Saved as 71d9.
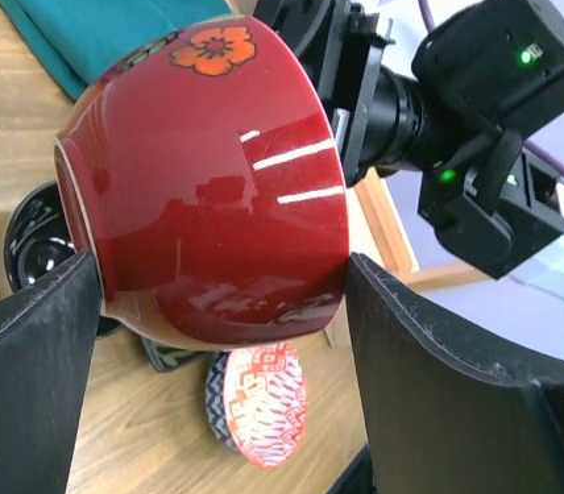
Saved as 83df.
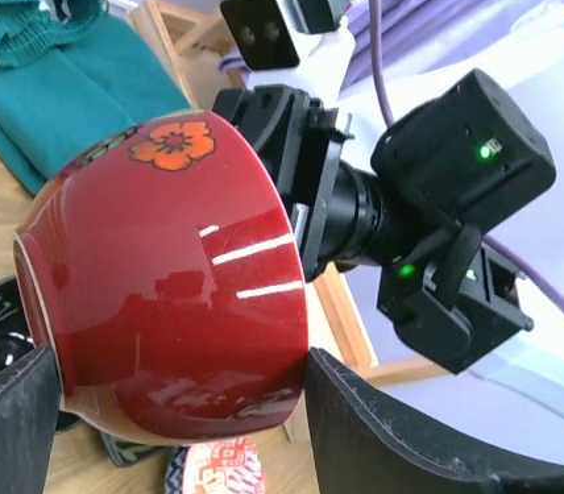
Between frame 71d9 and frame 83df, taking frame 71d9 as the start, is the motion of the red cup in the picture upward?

no

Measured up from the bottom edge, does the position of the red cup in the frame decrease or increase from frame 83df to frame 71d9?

increase

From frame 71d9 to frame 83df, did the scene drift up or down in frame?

down

